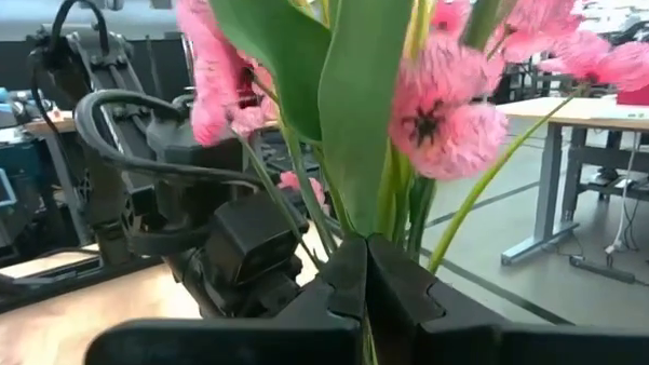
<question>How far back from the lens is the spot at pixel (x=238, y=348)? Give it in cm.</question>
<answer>around 3.4 cm</answer>
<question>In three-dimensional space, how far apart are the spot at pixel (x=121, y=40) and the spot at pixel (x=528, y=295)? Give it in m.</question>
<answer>around 1.915 m</answer>
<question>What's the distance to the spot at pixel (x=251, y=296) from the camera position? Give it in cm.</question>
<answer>around 21.0 cm</answer>
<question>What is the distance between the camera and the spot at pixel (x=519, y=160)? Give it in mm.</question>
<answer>around 3756 mm</answer>
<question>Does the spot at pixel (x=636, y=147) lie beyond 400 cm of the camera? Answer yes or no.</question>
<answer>no</answer>
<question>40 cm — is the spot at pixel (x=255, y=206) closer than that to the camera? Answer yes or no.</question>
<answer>yes</answer>
